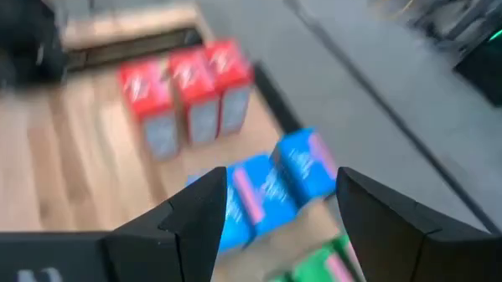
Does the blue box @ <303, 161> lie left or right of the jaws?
Right

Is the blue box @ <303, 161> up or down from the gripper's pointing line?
Down

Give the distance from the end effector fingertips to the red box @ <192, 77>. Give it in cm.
24.6 centimetres

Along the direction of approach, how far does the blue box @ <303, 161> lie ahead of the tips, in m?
0.165 metres

